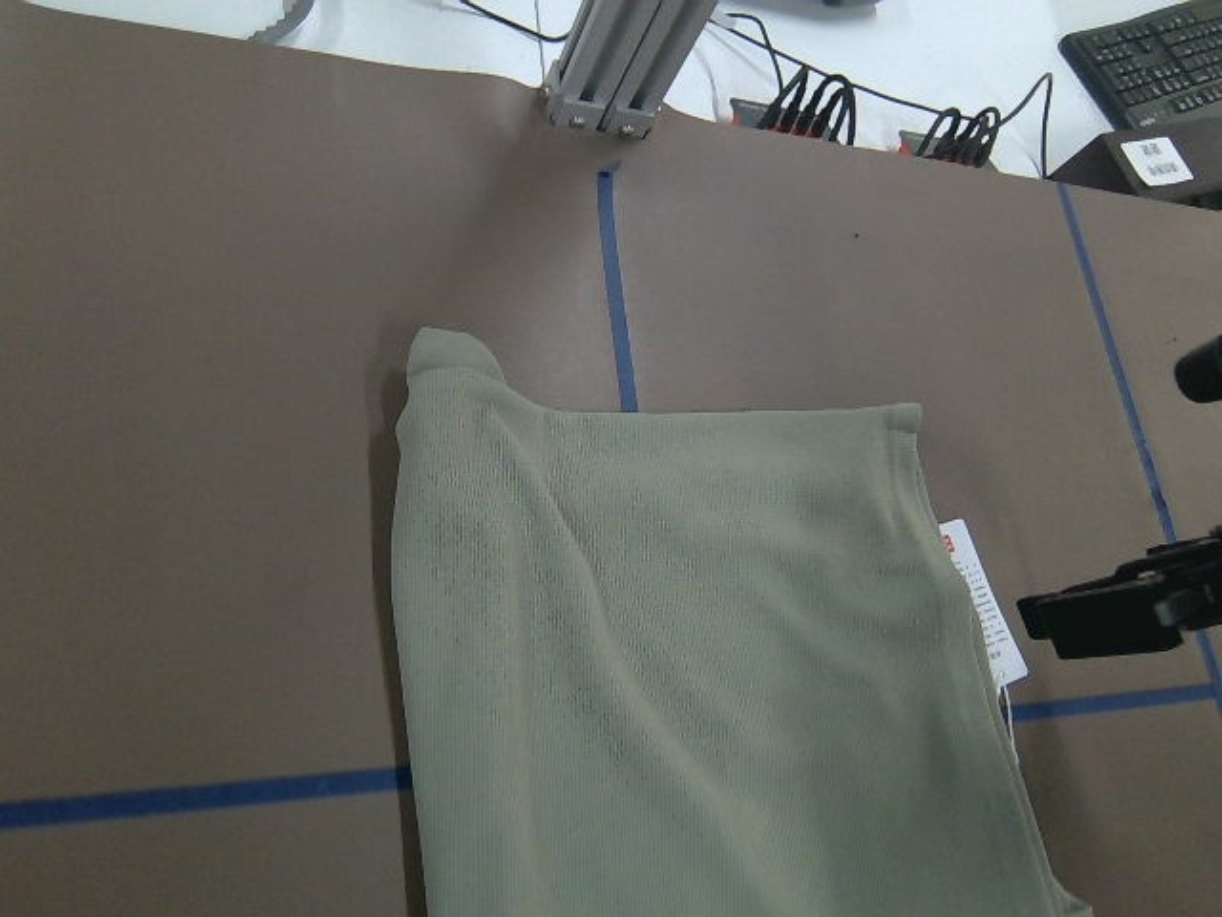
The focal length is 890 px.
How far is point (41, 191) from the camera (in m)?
0.424
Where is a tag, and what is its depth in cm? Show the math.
Location: (1007, 663)
Endpoints: (954, 521), (1013, 680)
Apparent size = √((1013 − 954)² + (680 − 521)²) = 170 px
Real size ≈ 10.0 cm
Depth = focal length × real size / apparent size = 890 × 10.0 / 170 = 52.4 cm
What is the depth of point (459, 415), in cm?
44.9
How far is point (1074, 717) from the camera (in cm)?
53.2
